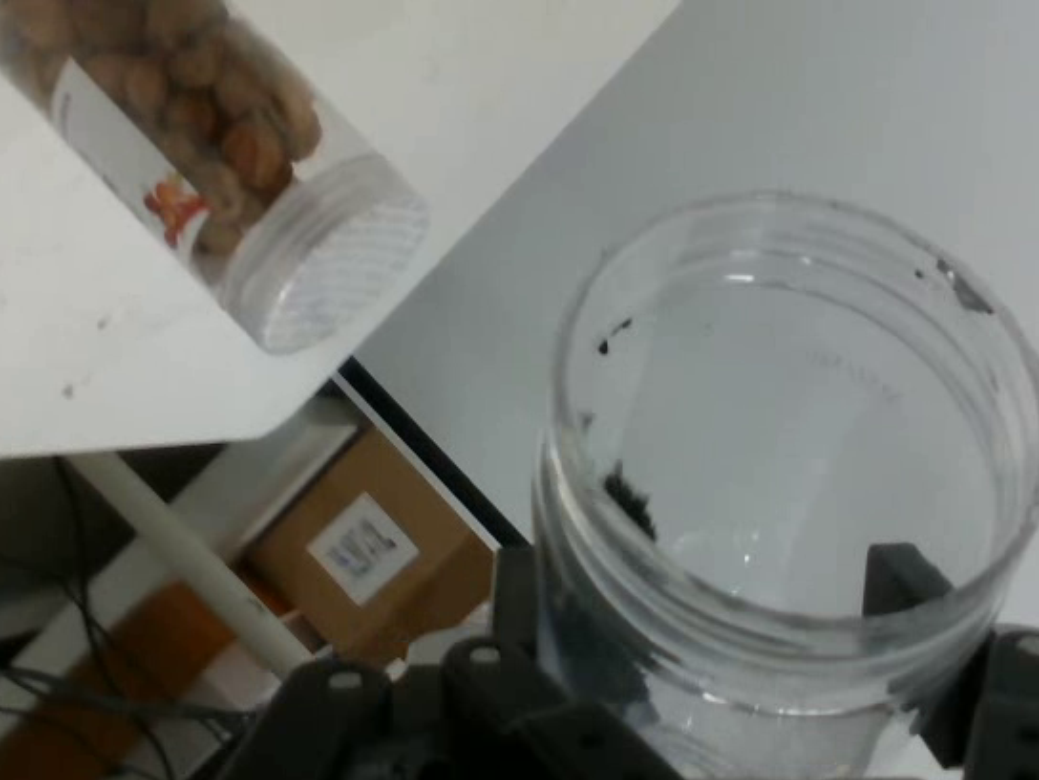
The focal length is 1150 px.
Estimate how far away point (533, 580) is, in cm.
17.0
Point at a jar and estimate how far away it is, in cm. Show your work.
Pixel: (253, 180)
Edges: (128, 204), (281, 58)
Size in pixels = √((281 − 128)² + (204 − 58)²) = 211 px
Real size ≈ 6.0 cm
Distance = focal length × real size ÷ size in pixels = 1150 × 6.0 ÷ 211 = 32.7 cm
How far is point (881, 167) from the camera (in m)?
0.98
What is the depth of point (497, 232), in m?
1.12
